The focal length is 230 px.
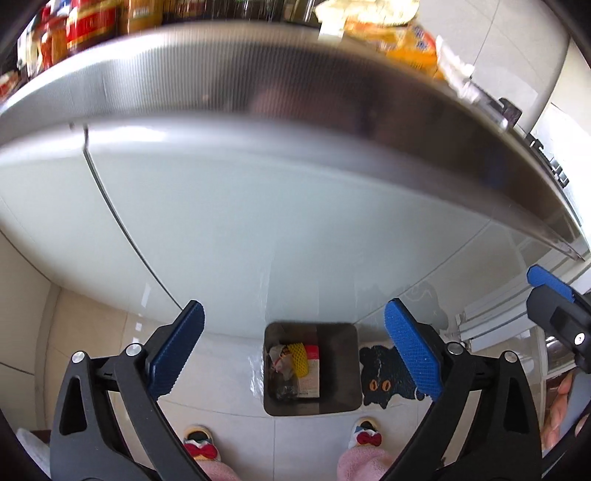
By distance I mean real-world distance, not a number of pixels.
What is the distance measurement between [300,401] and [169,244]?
0.486 m

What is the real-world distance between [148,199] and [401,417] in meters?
1.034

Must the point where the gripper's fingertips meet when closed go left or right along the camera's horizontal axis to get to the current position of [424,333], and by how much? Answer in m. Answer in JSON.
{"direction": "right", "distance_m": 0.052}

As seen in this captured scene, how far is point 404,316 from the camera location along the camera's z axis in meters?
0.089

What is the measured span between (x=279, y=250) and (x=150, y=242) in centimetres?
14.8

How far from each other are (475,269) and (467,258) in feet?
0.215

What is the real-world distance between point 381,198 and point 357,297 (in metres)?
0.208

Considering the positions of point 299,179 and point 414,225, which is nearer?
point 299,179

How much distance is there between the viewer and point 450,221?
6.94 inches

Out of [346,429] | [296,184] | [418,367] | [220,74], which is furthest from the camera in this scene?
[346,429]

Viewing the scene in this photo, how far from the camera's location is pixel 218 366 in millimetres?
644

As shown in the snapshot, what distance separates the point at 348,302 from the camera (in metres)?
0.349

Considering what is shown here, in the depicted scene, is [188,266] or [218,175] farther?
[188,266]

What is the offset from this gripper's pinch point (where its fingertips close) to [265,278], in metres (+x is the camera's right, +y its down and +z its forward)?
(-0.037, 0.015, 0.147)

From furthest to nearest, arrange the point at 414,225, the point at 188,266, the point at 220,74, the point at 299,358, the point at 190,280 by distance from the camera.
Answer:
the point at 299,358, the point at 190,280, the point at 188,266, the point at 414,225, the point at 220,74

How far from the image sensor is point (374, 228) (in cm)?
18.9

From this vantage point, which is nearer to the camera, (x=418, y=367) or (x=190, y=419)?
(x=418, y=367)

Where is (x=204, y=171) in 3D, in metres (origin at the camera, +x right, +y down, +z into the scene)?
(-0.062, -0.045, 0.143)

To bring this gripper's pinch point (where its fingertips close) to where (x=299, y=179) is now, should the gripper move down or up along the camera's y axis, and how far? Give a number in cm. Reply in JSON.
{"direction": "up", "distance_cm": 7.4}

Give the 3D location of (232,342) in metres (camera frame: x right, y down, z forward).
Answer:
(-0.217, 0.360, 0.703)

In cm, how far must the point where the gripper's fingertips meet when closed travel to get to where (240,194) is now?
8.4

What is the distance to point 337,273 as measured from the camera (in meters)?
0.262

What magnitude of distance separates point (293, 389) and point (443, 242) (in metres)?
0.465

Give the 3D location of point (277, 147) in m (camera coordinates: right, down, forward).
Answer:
(-0.011, -0.054, 0.127)

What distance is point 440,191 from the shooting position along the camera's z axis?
0.485ft

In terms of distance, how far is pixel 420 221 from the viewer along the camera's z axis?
17.9cm

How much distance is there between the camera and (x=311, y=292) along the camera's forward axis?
31.1cm
